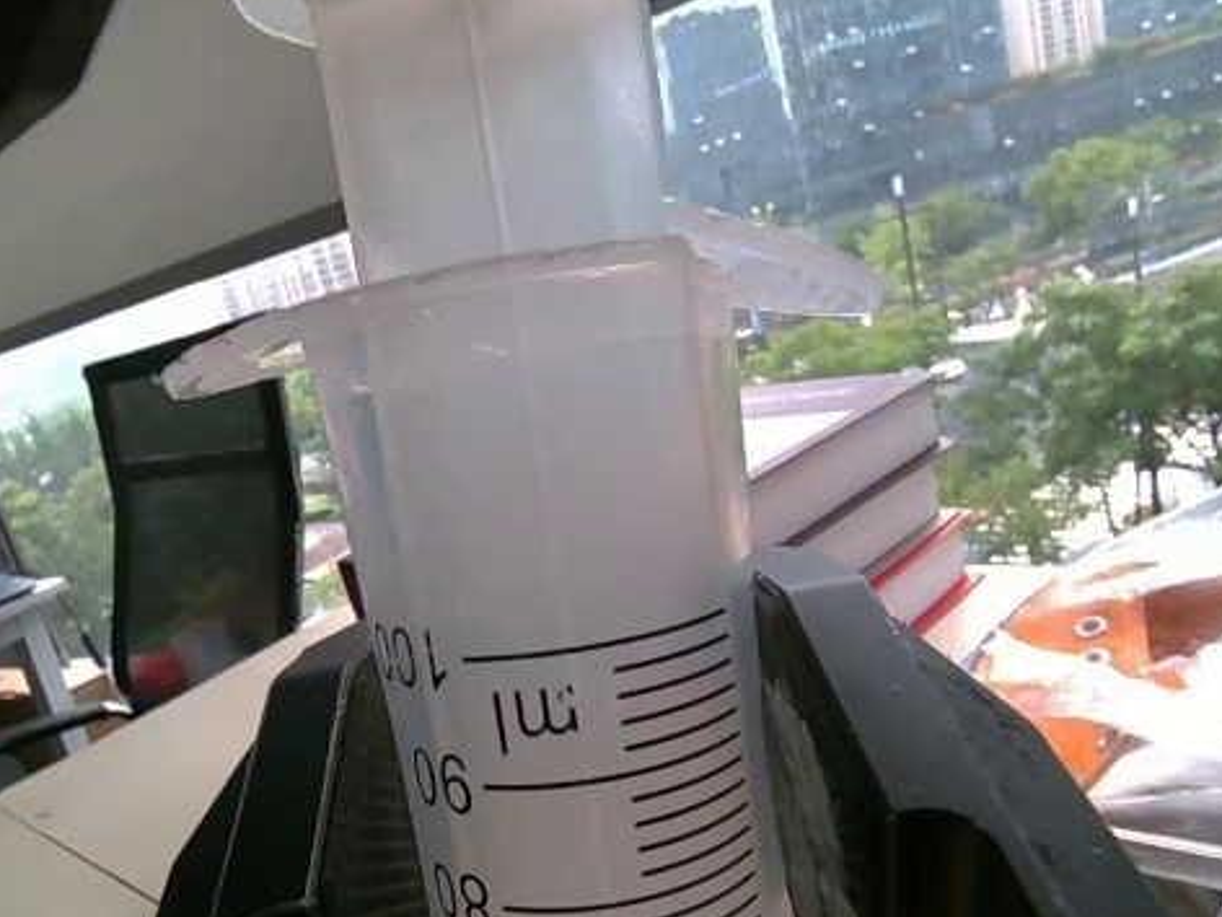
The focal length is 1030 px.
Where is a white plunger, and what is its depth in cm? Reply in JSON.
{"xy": [480, 97], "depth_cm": 7.6}
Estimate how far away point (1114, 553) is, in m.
0.347
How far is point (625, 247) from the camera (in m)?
0.077
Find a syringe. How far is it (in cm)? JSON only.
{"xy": [570, 656], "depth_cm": 8.0}
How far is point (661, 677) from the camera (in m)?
0.082
